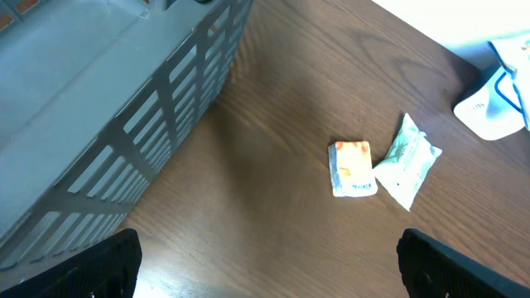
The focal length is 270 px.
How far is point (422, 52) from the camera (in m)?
0.494
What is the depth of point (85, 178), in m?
0.135
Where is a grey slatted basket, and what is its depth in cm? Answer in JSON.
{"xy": [141, 141], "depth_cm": 17.7}
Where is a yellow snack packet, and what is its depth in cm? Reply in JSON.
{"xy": [350, 157], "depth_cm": 36.9}
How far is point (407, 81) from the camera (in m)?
0.466
